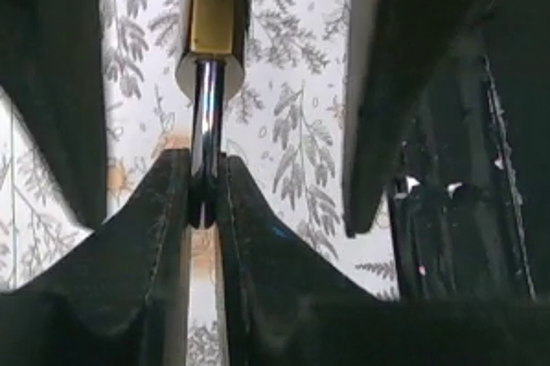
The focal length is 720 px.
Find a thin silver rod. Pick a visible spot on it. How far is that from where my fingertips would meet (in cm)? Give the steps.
Where the fingertips would meet: at (203, 169), depth ≈ 14.9 cm
Thin silver rod: at (210, 70), depth ≈ 12.0 cm
Ahead = object depth - fingertip depth = 12.0 - 14.9 = -2.9 cm
Right of the fingertips ≈ 0.1 cm
Down from the fingertips ≈ -2.0 cm
Straight-line distance = sqrt(ahead^2 + right^2 + down^2) = sqrt((-2.9)^2 + 0.1^2 + (-2.0)^2) = 3.5 cm
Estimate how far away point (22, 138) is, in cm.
38.2
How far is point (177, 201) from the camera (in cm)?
11.6
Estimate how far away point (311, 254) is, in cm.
9.1
